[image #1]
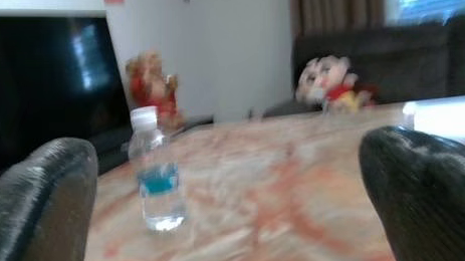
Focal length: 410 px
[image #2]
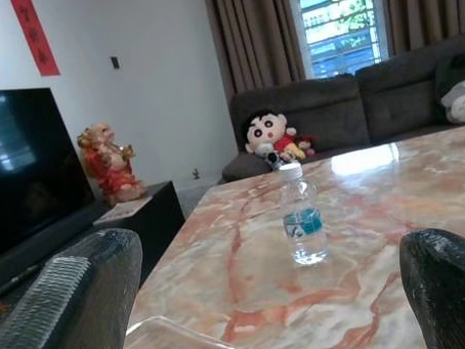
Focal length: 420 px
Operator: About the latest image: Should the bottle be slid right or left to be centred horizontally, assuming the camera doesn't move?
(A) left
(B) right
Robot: A
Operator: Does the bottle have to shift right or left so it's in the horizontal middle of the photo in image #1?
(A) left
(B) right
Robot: B
